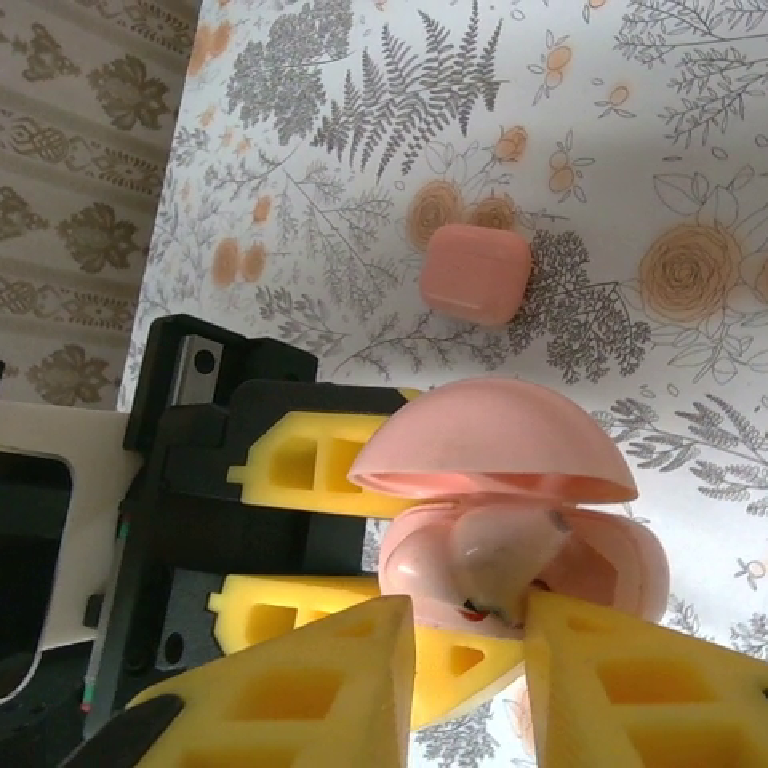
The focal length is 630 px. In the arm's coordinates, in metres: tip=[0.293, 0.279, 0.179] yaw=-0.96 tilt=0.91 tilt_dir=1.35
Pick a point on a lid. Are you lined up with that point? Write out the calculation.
Lid: pixel (477, 436)
Going straight down, the gripper lands at: (484, 618)
Gap right in the picture ≈ 0.006 m
Gap up in the picture ≈ 0.026 m
Picture right, in the arm's axes = (cos(yaw), sin(yaw)) = (cos(-0.96), sin(-0.96)) = (0.574, -0.819)
Picture up, in the arm's axes = (-sin(yaw), cos(yaw)) = (0.819, 0.574)
Move = gap right × picture right + gap up × picture up = 0.006 × (0.574, -0.819) + 0.026 × (0.819, 0.574) = (0.025, 0.010) m
Goal = tip + move = (0.293, 0.279) + (0.025, 0.010) = (0.318, 0.289) m
Distance to move = √(0.025² + 0.010²) = 0.027 m
Lined up (within 0.02 m)? 0.027 ≥ 0.02, so no
